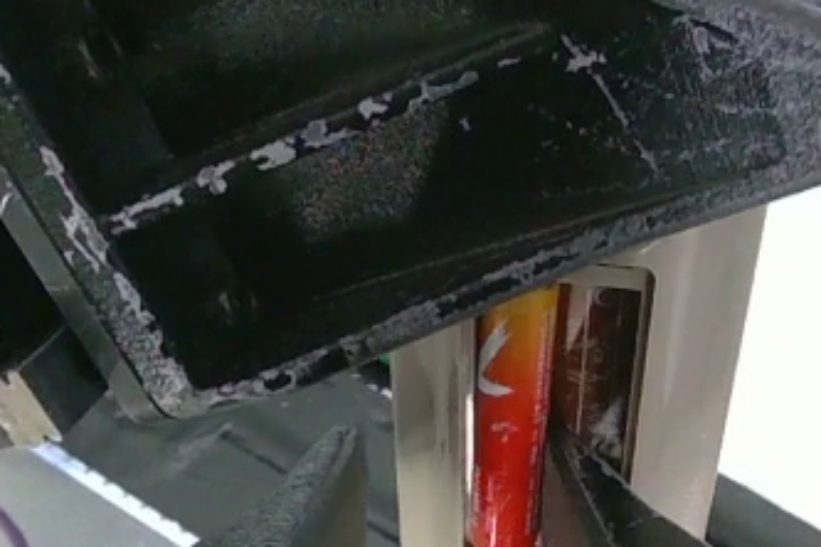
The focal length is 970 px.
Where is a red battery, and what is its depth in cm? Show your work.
Location: (516, 328)
Edge pixels: (473, 417), (547, 424)
Apparent span = sqrt((547 - 473)^2 + (424 - 417)^2) = 74 px
Physical span ≈ 1.0 cm
Depth = focal length * physical span / apparent span = 970 * 1.0 / 74 = 13.1 cm
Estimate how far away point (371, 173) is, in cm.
10.5
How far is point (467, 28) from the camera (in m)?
0.10
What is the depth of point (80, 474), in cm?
45.3
